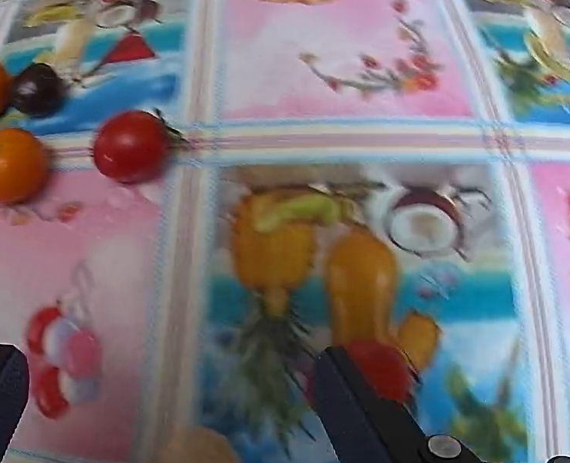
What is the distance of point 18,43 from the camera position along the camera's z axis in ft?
0.804

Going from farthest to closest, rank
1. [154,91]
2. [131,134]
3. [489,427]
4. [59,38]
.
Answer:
[59,38] > [154,91] > [131,134] > [489,427]

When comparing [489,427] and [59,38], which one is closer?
[489,427]

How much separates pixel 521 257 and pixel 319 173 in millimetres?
94

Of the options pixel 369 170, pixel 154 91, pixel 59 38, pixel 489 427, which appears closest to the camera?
pixel 489 427

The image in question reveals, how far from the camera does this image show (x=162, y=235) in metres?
0.186

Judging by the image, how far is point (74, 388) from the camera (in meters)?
0.158

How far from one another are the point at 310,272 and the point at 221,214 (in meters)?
0.043

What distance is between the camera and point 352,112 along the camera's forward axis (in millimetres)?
211

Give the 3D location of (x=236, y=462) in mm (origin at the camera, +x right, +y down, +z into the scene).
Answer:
(-12, 71, 133)

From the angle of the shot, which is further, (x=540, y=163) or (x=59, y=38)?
(x=59, y=38)

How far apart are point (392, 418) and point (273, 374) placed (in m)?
0.081

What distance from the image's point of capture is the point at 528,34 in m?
0.237

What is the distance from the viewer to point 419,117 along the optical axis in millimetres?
210

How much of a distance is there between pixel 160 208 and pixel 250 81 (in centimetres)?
7.9

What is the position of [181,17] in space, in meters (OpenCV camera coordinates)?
(-0.054, -0.122, 0.244)

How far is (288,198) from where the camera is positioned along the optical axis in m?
0.193

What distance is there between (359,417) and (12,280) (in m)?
0.159

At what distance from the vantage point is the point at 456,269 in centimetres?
17.9

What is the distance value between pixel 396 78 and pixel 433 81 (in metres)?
0.019

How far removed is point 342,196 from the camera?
0.193 m

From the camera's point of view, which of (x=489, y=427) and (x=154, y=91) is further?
(x=154, y=91)

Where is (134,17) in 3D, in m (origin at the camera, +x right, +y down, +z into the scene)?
(-0.082, -0.127, 0.246)
